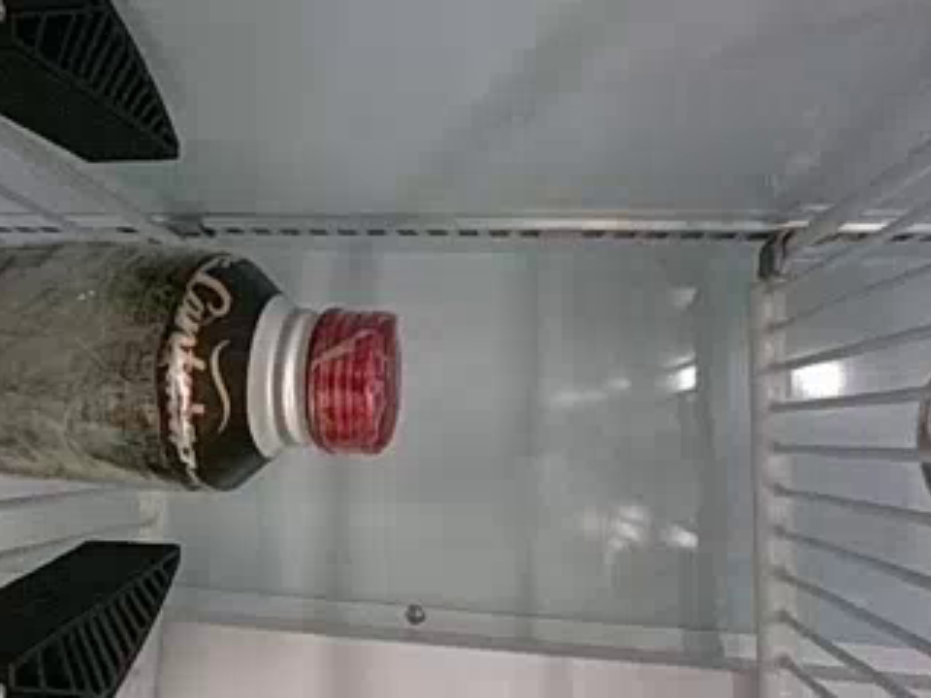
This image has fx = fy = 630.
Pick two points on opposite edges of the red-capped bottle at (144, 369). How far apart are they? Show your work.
True size ≈ 6.3 cm
Edge pixels: (140, 485), (149, 244)
Size in the image = √((149 − 140)² + (485 − 244)²) = 241 px
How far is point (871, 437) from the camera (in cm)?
28.2
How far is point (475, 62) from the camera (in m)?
0.166
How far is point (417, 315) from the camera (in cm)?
31.5
